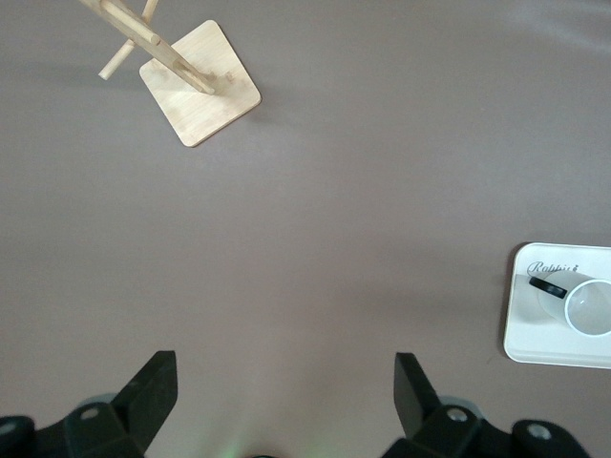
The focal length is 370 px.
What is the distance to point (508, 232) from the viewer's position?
65.1 centimetres

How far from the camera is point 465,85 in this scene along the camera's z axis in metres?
0.626

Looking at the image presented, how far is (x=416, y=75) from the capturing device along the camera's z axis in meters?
0.628

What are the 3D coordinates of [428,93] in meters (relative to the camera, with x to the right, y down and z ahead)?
(0.205, -0.238, 0.631)

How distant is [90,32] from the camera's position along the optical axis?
0.643 meters

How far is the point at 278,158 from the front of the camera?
654mm

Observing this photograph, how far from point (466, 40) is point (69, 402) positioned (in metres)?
0.994

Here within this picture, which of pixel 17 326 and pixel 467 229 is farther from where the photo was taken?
pixel 17 326

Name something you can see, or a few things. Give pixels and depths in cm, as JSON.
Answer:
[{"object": "rack", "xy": [199, 86], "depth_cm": 58.8}, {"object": "cup", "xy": [589, 307], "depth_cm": 63.6}, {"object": "tray", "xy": [535, 334], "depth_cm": 66.5}]

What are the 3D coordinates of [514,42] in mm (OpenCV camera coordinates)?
(345, -320, 616)

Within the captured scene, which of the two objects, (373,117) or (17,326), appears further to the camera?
(17,326)

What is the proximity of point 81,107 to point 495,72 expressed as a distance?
2.382 feet

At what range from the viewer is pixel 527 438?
0.306 ft

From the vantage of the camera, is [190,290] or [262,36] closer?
[262,36]

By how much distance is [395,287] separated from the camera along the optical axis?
67.0cm

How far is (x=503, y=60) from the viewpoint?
24.38 inches

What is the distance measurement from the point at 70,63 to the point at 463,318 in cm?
84.0

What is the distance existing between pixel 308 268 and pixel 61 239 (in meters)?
0.466
